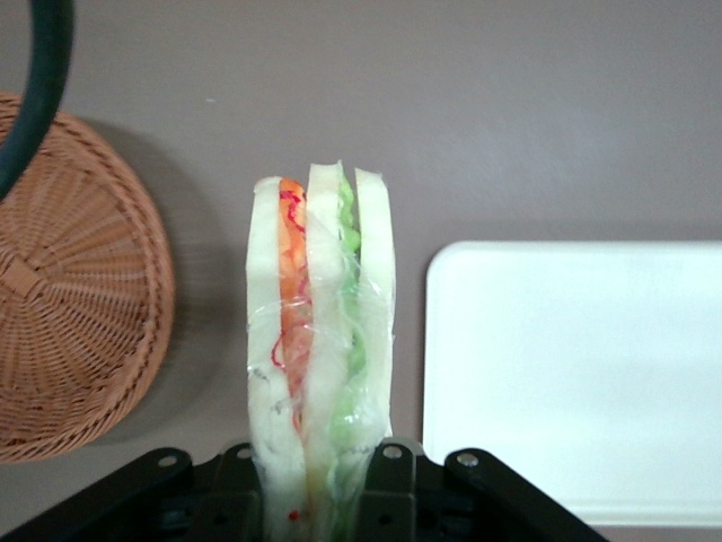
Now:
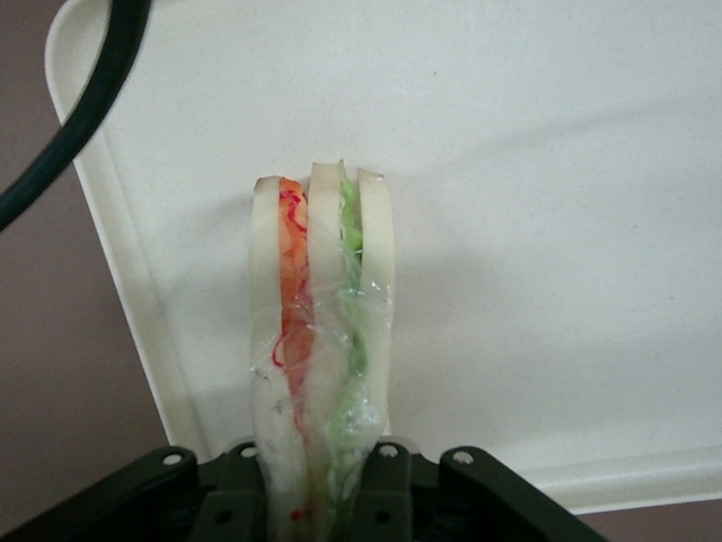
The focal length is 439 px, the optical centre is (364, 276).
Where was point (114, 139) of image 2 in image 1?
[442, 298]
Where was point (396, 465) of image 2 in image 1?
on the gripper
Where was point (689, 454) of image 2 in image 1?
[675, 501]
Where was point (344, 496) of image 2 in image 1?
on the gripper
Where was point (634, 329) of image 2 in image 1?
[660, 434]
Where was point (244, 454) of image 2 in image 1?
on the gripper
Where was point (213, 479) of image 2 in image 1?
on the gripper
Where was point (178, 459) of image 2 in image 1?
on the gripper
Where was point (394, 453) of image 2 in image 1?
on the gripper
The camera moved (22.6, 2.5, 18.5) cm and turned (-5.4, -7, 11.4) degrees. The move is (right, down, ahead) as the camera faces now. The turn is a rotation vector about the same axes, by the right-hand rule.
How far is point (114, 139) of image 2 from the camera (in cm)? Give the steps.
Same point in image 1: (442, 298)
Lens distortion: small
Corrected for the turn = (442, 298) rotated by (5.4, 7, -11.4) degrees = (497, 235)
Parallax in x = 497 − 114 = 383 px
Pixels from centre = 497 − 364 = 133 px
Depth = (focal length × move right − pixels from centre × move ahead) / parallax = (439 × 22.6 − 133 × 18.5) / 383 = (9921.4 − 2460.5) / 383 = 7460.9 / 383 = 19.5 cm
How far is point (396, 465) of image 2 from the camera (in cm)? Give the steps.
Same point in image 1: it moves with the camera, so can't triangulate
Estimated depth ≈ 10.8 cm
